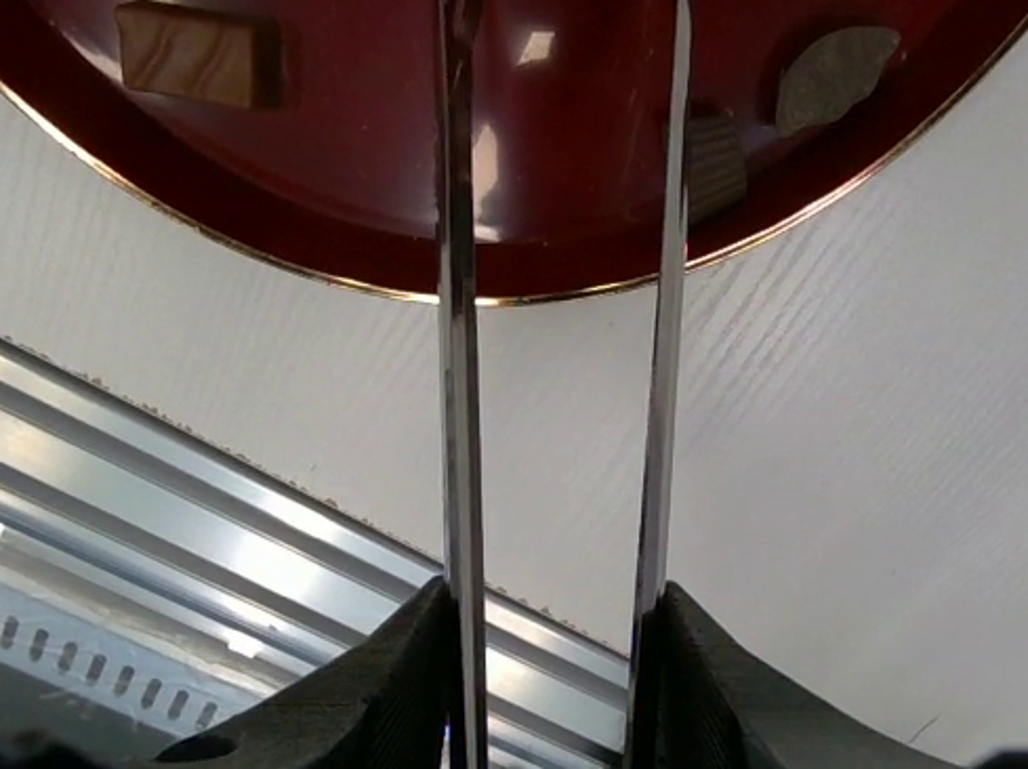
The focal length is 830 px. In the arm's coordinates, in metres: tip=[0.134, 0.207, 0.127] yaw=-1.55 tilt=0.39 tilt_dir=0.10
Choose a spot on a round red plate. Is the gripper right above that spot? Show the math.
Round red plate: pixel (316, 181)
Where the gripper would land: (573, 375)
Offset right in the picture ~ -0.070 m
Offset up in the picture ~ 0.057 m
Picture right, in the arm's axes = (cos(yaw), sin(yaw)) = (cos(-1.55), sin(-1.55)) = (0.021, -1.000)
Picture up, in the arm's axes = (-sin(yaw), cos(yaw)) = (1.000, 0.021)
Move = offset right * picture right + offset up * picture up = -0.070 * (0.021, -1.000) + 0.057 * (1.000, 0.021) = (0.056, 0.071) m
Goal = tip + move = (0.134, 0.207) + (0.056, 0.071) = (0.190, 0.278) m
Distance to move = sqrt(0.056**2 + 0.071**2) = 0.090 m
Lined up (within 0.02 m)? 0.090 >= 0.02, so no
